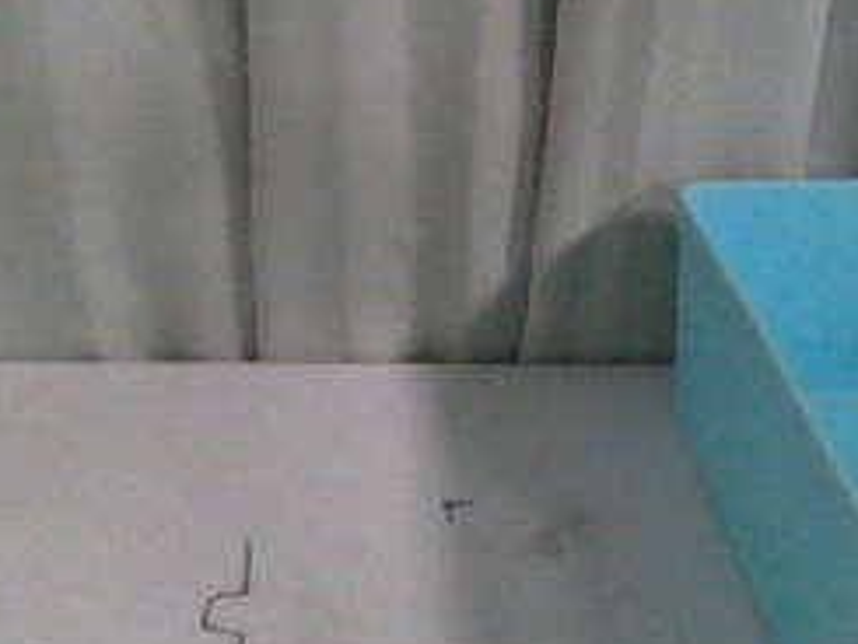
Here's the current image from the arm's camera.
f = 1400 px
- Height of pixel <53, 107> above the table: 13 cm.
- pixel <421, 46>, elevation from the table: 15 cm.
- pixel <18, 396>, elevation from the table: 0 cm.
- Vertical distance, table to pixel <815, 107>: 12 cm.
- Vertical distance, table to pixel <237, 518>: 0 cm.
